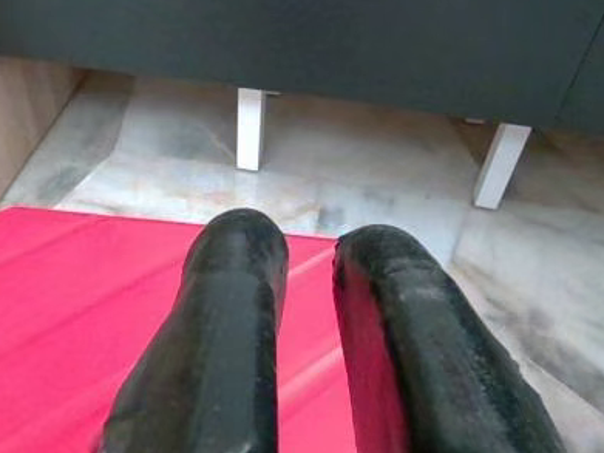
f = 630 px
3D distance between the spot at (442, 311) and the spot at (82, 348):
22.6 centimetres
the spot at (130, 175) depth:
104.3 centimetres
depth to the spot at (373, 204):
104.3 centimetres
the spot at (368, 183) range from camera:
108.6 centimetres
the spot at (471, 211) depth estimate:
105.7 centimetres
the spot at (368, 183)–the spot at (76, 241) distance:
81.4 centimetres
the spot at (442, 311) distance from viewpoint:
7.0 centimetres
